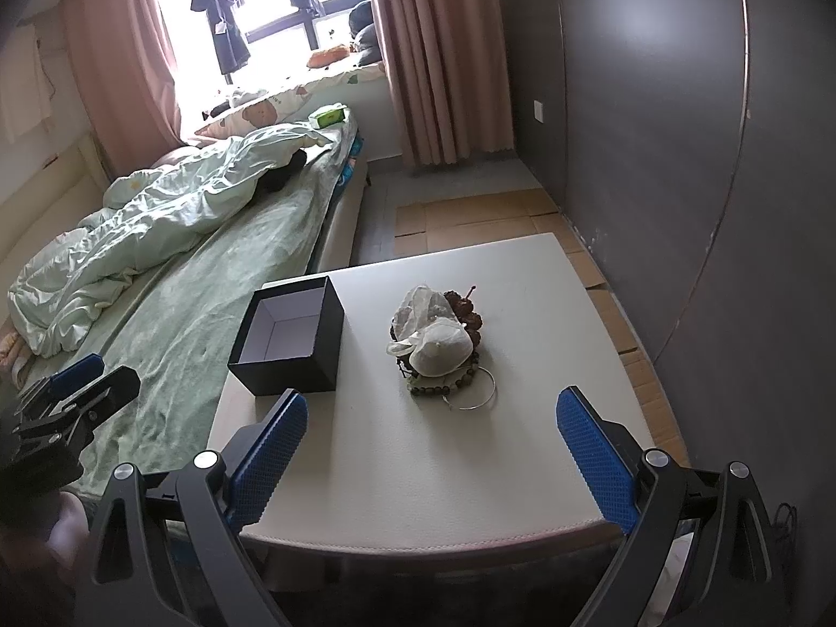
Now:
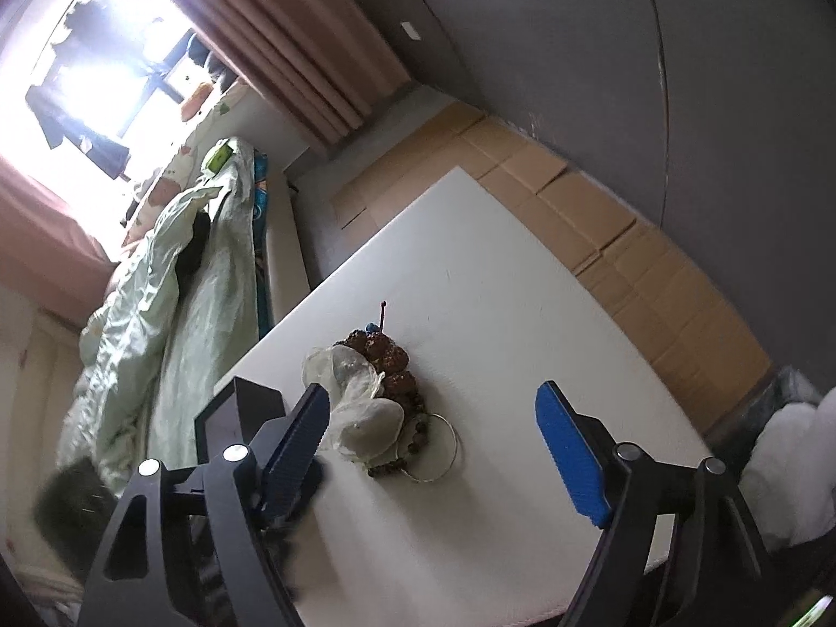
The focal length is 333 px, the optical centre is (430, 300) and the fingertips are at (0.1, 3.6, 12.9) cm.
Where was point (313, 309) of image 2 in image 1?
[386, 273]
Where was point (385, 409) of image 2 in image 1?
[463, 343]
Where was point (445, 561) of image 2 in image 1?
[455, 474]
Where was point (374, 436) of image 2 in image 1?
[442, 360]
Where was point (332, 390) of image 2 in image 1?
[420, 319]
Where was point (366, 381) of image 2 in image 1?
[451, 323]
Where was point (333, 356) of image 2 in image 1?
[432, 298]
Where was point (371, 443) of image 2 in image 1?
[436, 365]
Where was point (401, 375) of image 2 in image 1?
[475, 332]
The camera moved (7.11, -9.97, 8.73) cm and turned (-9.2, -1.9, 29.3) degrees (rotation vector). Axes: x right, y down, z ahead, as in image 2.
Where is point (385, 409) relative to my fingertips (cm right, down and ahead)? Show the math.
Match in image 1: (463, 343)
Lens distortion: small
Without the rotation = (463, 343) rotated by (9.2, 1.9, -29.3) degrees = (477, 267)
Shift in y = 267 − 409 = -142 px
Pixels from centre = 267 − 300 = -33 px
Depth = (focal length × move down − pixels from centre × move ahead) / shift = (333 × (-9.97) − (-33) × 8.73) / (-142) = (-3320.01 − (-288.09)) / (-142) = -3031.92 / (-142) = 21.4 cm
Right of the camera ≈ -3.0 cm
Down from the camera ≈ 7.3 cm
Offset = (right, down, depth) − fingertips = (-3.0, 7.3, 21.4) − (0.1, 3.6, 12.9) = (-3.1, 3.7, 8.5) cm
Is that point where the fingertips would close? no
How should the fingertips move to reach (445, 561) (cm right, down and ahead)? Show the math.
Match in image 1: (455, 474)
Lens distortion: too large to triangulate
Depth by eye ≈ 17.1 cm
Right of the camera ≈ 1.0 cm
Down from the camera ≈ 17.5 cm
Offset = (right, down, depth) − fingertips = (1.0, 17.5, 17.1) − (0.1, 3.6, 12.9) = (0.9, 13.9, 4.2) cm
Is that point where the fingertips would close? no
